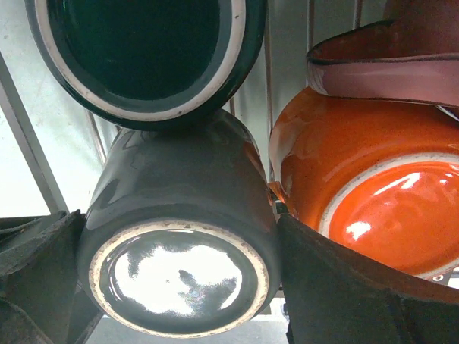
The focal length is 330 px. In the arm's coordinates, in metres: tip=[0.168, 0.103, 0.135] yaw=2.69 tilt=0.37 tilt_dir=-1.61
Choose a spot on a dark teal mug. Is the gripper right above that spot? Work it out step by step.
Dark teal mug: at (141, 45)
Spot straight below the gripper: (181, 219)
Error right in the image ≈ -0.013 m
Error up in the image ≈ 0.074 m
Image right, in the arm's axes = (cos(yaw), sin(yaw)) = (cos(2.69), sin(2.69)) = (-0.900, 0.436)
Image up, in the arm's axes = (-sin(yaw), cos(yaw)) = (-0.436, -0.900)
Move = error right * image right + error up * image up = -0.013 * (-0.900, 0.436) + 0.074 * (-0.436, -0.900) = (-0.021, -0.072) m
Goal = tip + move = (0.168, 0.103) + (-0.021, -0.072) = (0.147, 0.031) m
Distance to move = sqrt((-0.021)^2 + (-0.072)^2) = 0.075 m
Lined up (within 0.02 m)? 0.075 >= 0.02, so no
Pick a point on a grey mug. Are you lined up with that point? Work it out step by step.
Grey mug: at (183, 220)
Spot straight below the gripper: (181, 219)
Error right in the image ≈ 0.007 m
Error up in the image ≈ 0.028 m
Image right, in the arm's axes = (cos(yaw), sin(yaw)) = (cos(2.69), sin(2.69)) = (-0.900, 0.436)
Image up, in the arm's axes = (-sin(yaw), cos(yaw)) = (-0.436, -0.900)
Move = error right * image right + error up * image up = 0.007 * (-0.900, 0.436) + 0.028 * (-0.436, -0.900) = (-0.019, -0.022) m
Goal = tip + move = (0.168, 0.103) + (-0.019, -0.022) = (0.149, 0.081) m
Distance to move = sqrt((-0.019)^2 + (-0.022)^2) = 0.029 m
Lined up (within 0.02 m)? 0.029 >= 0.02, so no
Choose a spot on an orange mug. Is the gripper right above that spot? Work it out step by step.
Orange mug: at (391, 174)
Spot straight below the gripper: (181, 219)
Error right in the image ≈ 0.080 m
Error up in the image ≈ 0.031 m
Image right, in the arm's axes = (cos(yaw), sin(yaw)) = (cos(2.69), sin(2.69)) = (-0.900, 0.436)
Image up, in the arm's axes = (-sin(yaw), cos(yaw)) = (-0.436, -0.900)
Move = error right * image right + error up * image up = 0.080 * (-0.900, 0.436) + 0.031 * (-0.436, -0.900) = (-0.086, 0.007) m
Goal = tip + move = (0.168, 0.103) + (-0.086, 0.007) = (0.082, 0.110) m
Distance to move = sqrt((-0.086)^2 + 0.007^2) = 0.086 m
Lined up (within 0.02 m)? 0.086 >= 0.02, so no
